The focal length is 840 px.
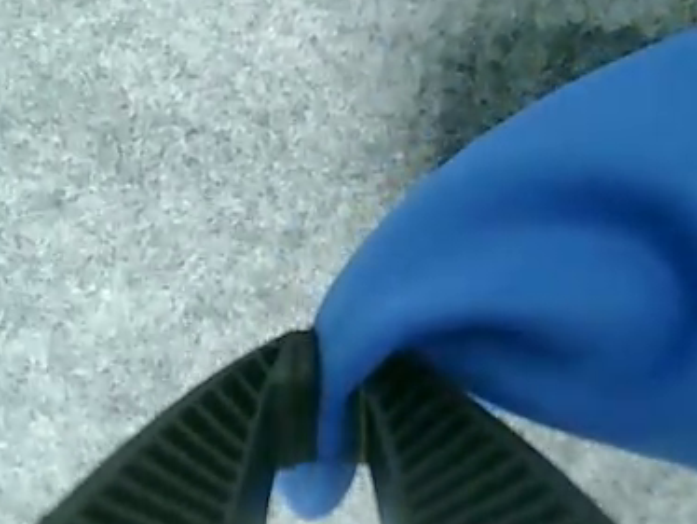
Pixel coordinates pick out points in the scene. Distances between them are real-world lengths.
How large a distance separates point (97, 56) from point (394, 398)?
99 millimetres

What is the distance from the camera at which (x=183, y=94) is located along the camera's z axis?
0.561 feet

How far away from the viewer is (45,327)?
188mm

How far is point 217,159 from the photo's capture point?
0.569 ft

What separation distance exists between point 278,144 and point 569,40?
0.200 ft

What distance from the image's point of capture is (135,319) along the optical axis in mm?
185

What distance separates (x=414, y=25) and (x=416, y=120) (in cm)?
1.9

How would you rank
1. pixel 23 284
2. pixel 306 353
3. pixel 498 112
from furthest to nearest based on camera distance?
pixel 23 284, pixel 498 112, pixel 306 353

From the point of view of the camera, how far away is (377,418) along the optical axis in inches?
4.47

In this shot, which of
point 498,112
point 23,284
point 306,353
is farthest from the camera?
point 23,284

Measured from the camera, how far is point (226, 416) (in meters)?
0.112

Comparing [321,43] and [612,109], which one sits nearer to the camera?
[612,109]

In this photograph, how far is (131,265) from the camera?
0.182 m

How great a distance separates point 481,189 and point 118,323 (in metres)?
0.092

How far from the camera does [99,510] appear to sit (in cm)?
9.4

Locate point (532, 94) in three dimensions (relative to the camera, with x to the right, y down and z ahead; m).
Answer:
(0.036, -0.033, 0.161)

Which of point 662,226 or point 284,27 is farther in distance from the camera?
point 284,27

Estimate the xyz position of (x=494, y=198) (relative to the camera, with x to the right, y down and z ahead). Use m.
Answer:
(0.023, -0.010, 0.132)

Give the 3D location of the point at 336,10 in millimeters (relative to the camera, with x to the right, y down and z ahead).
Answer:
(-2, -49, 162)

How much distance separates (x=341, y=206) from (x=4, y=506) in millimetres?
106

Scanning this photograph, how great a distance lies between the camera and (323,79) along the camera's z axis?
0.166 meters

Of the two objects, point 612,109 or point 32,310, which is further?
point 32,310

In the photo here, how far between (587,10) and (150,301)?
4.25 inches
